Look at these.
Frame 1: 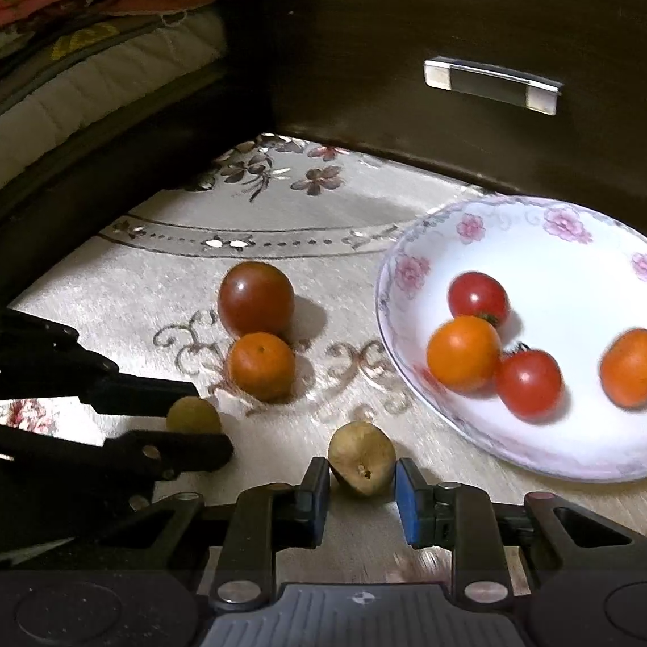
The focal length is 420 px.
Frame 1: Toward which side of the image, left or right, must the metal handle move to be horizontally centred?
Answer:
left
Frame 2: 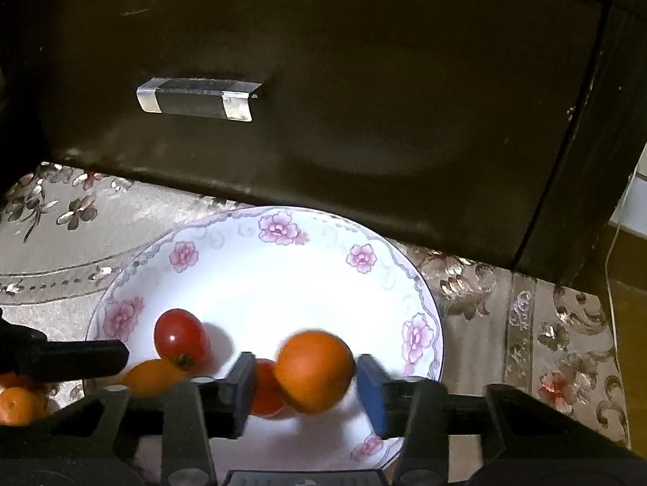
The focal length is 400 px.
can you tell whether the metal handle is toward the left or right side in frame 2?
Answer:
left
